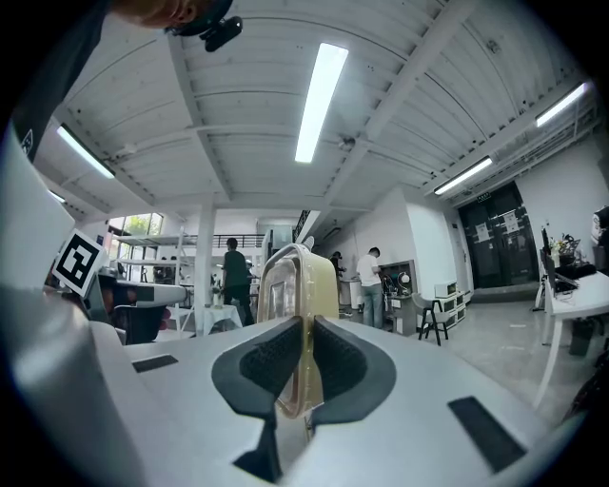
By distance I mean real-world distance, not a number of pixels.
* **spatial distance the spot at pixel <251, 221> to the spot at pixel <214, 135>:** 5.93 m
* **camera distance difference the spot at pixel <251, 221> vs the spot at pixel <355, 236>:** 2.87 m
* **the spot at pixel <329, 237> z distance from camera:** 5.42 m
